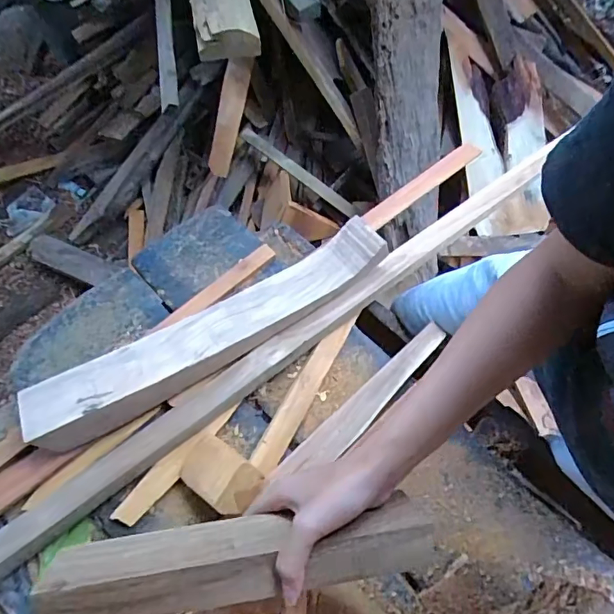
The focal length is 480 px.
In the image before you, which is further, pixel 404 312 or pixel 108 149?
pixel 108 149

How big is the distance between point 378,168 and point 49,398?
2.881 ft

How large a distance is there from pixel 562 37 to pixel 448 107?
68.2cm

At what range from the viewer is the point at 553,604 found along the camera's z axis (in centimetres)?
43.5

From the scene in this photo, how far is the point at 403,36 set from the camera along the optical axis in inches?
40.76

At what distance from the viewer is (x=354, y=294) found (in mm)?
693

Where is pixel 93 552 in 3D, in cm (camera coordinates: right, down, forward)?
(-15.6, 17.8, 36.8)

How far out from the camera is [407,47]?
41.07 inches

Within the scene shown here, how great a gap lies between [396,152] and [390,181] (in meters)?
0.071

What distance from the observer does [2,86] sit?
1731 mm

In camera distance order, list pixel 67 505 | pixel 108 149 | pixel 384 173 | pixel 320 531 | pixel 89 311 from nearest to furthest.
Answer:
1. pixel 320 531
2. pixel 67 505
3. pixel 89 311
4. pixel 384 173
5. pixel 108 149

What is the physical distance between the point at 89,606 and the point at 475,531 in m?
0.433

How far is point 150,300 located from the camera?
29.47 inches

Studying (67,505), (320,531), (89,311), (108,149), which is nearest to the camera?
(320,531)

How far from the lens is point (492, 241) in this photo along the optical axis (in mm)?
1201

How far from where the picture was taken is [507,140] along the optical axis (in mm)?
1114

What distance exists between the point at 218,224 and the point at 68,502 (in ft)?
1.454

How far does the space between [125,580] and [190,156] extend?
4.196 ft

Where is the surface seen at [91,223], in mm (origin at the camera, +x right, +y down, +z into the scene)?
(-627, -246, 1430)

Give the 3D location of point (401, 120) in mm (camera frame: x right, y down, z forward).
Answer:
(217, -427, 1083)

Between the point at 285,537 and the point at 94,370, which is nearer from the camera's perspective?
the point at 285,537

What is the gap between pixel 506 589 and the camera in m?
0.561

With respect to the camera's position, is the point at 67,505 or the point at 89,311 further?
the point at 89,311
